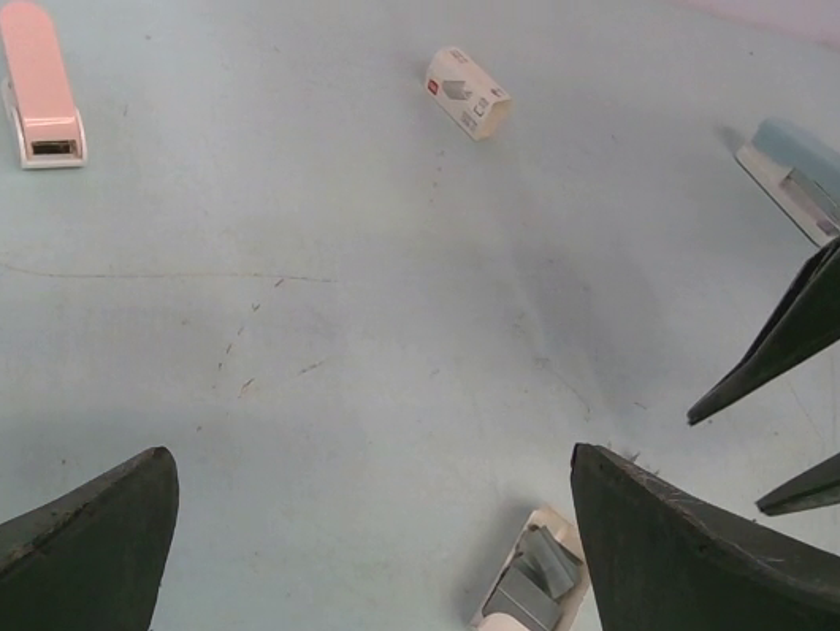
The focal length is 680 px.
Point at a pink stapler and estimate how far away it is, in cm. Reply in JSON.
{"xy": [38, 102], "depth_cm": 28.8}
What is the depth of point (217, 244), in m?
0.318
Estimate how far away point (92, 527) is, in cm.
10.5
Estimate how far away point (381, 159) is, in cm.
39.0
